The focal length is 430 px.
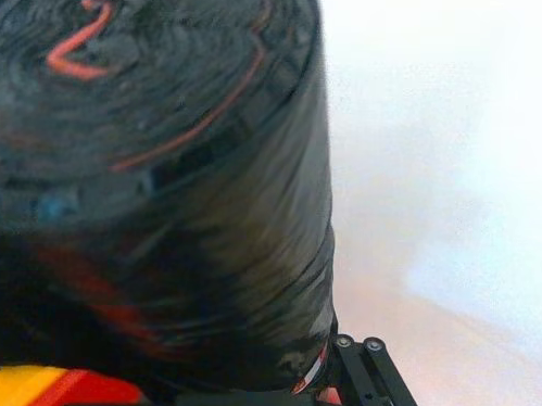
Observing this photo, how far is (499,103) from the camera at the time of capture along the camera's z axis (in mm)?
125

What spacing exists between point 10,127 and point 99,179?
0.020m

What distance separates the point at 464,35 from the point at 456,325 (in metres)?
0.109

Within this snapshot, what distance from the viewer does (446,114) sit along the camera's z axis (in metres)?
0.135

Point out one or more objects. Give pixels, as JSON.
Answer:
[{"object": "garbage bag", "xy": [106, 100]}]

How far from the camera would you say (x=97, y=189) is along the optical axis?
65 mm

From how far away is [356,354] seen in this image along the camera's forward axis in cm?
15.4

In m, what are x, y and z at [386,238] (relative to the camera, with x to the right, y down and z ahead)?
(0.046, 0.014, 0.172)

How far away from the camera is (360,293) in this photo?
0.196 metres

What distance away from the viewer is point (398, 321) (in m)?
0.190

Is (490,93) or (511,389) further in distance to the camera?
(511,389)

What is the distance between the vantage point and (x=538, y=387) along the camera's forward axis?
6.42 inches

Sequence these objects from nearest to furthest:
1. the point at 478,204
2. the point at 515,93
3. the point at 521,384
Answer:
the point at 515,93, the point at 478,204, the point at 521,384

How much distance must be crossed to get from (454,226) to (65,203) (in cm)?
12.9

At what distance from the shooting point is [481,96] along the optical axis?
4.98 inches

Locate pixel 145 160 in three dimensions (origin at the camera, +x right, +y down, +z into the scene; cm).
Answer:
(-1.9, -0.7, 6.5)

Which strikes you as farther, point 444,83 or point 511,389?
point 511,389
